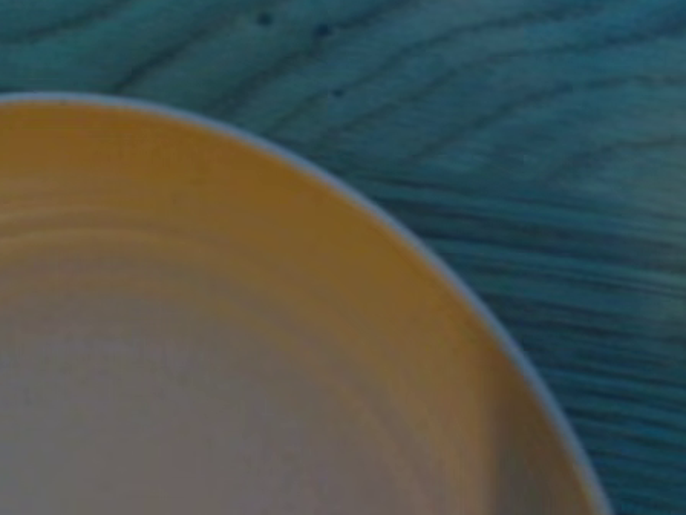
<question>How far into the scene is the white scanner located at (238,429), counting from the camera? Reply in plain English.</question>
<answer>No white scanner in view, so I can't say.</answer>
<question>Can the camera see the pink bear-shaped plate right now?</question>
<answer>no</answer>
